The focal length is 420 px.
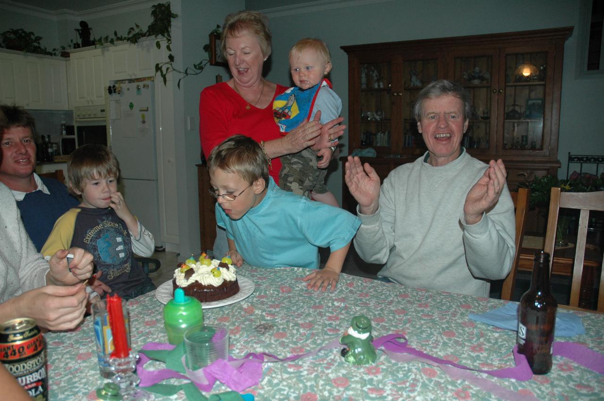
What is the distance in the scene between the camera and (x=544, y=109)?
4.29 meters

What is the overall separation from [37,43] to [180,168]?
3279 mm

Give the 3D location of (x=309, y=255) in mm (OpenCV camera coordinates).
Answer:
(31, 220, 1673)

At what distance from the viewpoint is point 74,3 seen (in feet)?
18.4

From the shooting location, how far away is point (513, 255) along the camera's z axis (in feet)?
4.74

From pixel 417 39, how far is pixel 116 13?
4045 mm

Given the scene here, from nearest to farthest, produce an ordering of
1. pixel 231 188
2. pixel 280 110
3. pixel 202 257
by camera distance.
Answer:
pixel 202 257 → pixel 231 188 → pixel 280 110

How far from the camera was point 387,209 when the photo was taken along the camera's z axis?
1.74 meters

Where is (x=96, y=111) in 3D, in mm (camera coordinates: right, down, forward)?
(-2654, -1154, 5445)

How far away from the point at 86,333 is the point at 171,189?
381 centimetres

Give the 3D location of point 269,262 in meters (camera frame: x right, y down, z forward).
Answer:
(-0.13, 0.24, 1.65)

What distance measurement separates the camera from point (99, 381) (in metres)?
0.84

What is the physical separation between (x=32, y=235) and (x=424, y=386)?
181cm

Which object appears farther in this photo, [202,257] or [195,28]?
[195,28]

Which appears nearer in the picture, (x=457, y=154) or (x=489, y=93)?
(x=457, y=154)

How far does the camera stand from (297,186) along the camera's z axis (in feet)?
6.53

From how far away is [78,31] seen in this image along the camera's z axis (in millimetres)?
5809

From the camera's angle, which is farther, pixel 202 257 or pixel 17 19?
pixel 17 19

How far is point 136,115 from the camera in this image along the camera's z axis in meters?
4.72

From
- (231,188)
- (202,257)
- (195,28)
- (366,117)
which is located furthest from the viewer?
(366,117)

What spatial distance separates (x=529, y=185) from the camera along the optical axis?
3055 mm

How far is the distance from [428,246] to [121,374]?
3.81ft

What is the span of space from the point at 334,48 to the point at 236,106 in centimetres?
374
